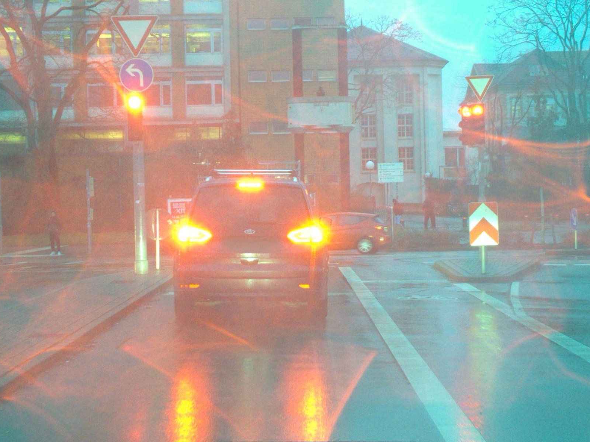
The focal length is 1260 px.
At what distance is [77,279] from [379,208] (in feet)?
17.9

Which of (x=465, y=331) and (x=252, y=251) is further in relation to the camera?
(x=465, y=331)

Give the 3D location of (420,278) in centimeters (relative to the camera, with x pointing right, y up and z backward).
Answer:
(221, -101, -2222)

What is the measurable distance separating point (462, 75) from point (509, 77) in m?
3.30

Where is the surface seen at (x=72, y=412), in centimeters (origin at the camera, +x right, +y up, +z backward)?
(-154, -131, -876)

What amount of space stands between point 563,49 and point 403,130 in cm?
307

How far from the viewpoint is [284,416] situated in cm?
1443

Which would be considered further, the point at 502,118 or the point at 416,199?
the point at 502,118

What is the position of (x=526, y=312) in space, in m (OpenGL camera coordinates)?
(4.03, -1.58, -21.95)

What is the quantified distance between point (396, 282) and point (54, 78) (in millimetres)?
6962

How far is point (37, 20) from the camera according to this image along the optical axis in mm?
22031

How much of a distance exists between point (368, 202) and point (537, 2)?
580 centimetres

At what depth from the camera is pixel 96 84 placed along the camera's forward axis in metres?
22.3

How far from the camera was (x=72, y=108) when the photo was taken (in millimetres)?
22239

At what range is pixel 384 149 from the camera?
22.3m

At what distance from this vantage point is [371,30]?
22143mm

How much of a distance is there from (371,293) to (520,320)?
2.64 m

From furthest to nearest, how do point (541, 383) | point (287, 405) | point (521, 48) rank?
point (521, 48) > point (541, 383) > point (287, 405)

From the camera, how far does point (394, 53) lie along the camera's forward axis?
2522 cm

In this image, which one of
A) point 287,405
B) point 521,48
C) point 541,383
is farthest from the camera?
point 521,48

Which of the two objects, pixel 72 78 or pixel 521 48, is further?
pixel 521 48

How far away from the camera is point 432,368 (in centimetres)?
2208

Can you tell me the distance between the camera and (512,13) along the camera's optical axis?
21.8 meters
